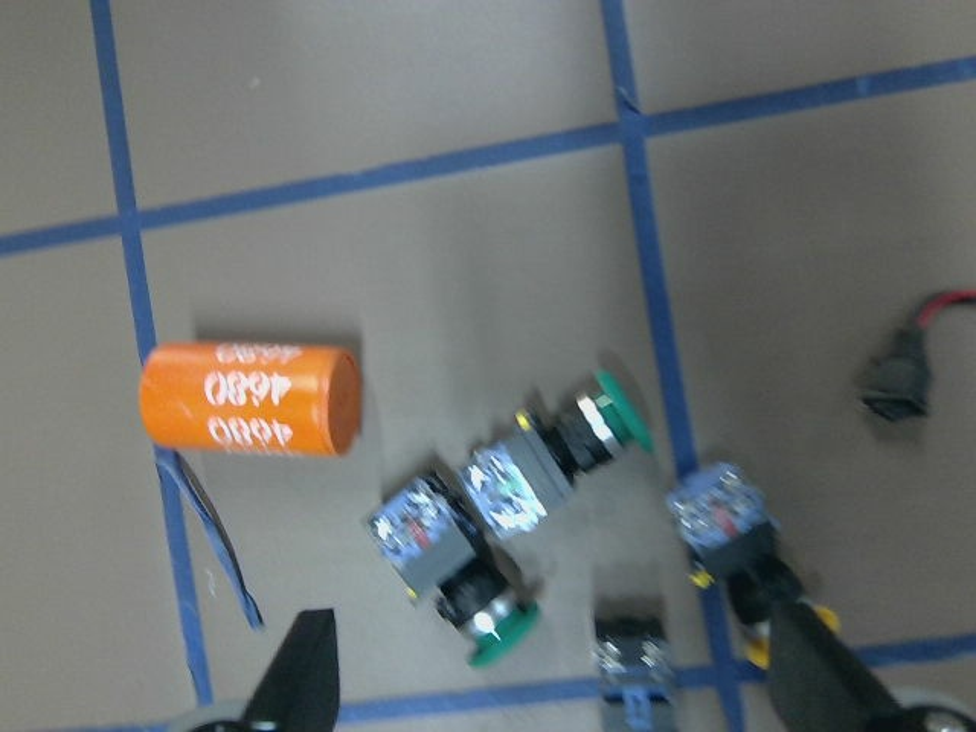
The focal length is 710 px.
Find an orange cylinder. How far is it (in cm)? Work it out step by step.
Position in the image: (235, 397)
Edges: (140, 395), (360, 401)
Size in the image = sqrt((360 - 140)^2 + (401 - 395)^2) = 220 px
Real size: about 9.0 cm
Depth = focal length * real size / size in the image = 710 * 9.0 / 220 = 29.0 cm
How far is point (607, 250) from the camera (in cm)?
31.6
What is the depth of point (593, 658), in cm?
32.0
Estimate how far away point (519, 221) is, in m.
0.32
